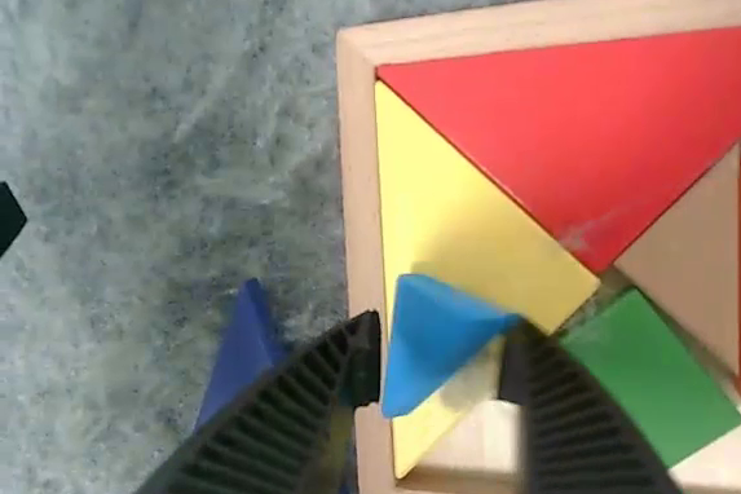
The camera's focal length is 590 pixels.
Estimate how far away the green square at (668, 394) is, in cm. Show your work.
Physical size ≈ 3.8 cm
Endpoints: (595, 310), (710, 443)
Size in the image = √((710 − 595)² + (443 − 310)²) = 176 px
Distance from the camera = focal length × physical size ÷ size in the image = 590 × 3.8 ÷ 176 = 12.7 cm
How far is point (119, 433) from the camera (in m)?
0.205
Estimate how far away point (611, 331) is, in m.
0.136
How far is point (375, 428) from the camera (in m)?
0.155
